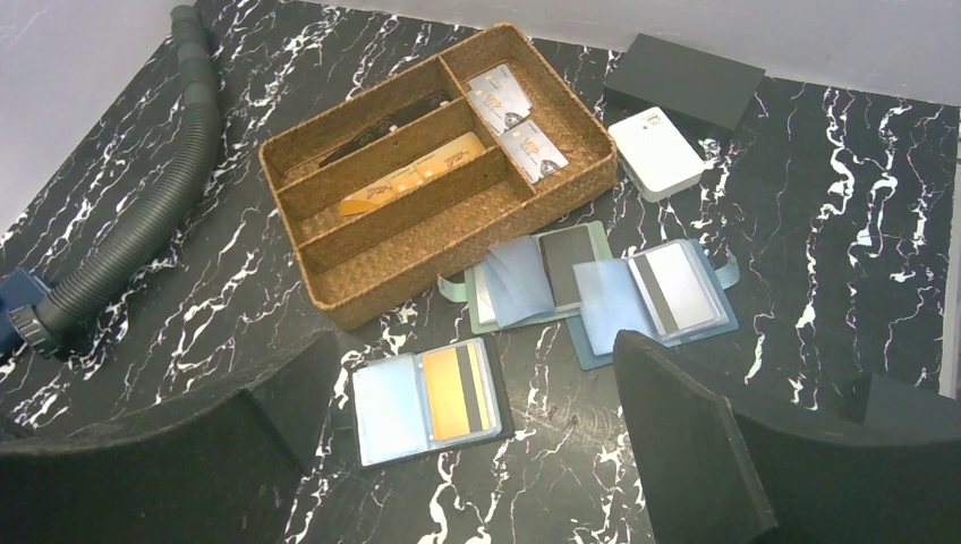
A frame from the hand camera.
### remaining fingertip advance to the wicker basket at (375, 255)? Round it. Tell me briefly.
About 31 cm.

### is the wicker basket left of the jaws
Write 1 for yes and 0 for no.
1

